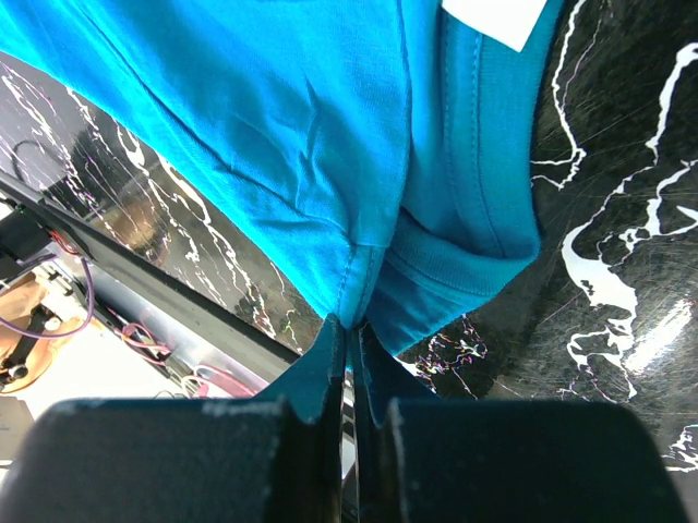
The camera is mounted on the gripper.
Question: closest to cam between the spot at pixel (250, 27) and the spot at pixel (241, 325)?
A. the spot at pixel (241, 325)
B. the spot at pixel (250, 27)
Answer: B

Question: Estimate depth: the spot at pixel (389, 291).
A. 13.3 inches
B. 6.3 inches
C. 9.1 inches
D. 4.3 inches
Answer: B

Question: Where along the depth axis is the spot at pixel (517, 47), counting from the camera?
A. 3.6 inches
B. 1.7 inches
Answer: A

